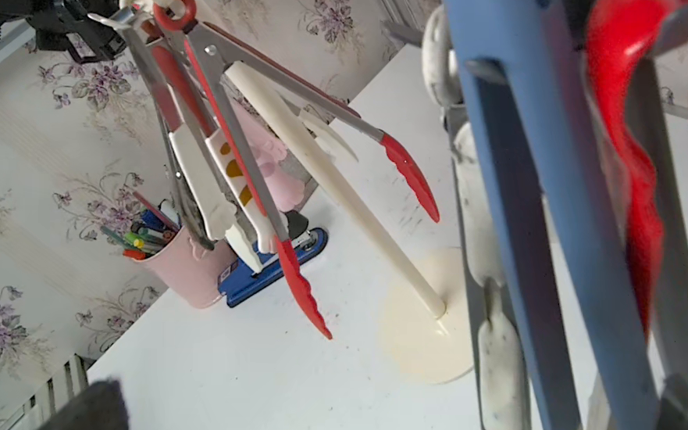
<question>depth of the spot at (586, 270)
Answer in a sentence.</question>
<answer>It's about 11.8cm away.</answer>
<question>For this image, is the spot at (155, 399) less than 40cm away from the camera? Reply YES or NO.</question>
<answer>NO</answer>
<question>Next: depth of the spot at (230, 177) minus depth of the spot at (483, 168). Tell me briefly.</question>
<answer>23.4cm more distance.</answer>
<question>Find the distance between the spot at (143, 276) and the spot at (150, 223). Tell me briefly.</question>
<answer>18.8cm</answer>
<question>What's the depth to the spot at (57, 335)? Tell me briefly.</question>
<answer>Maybe 85.8cm.</answer>
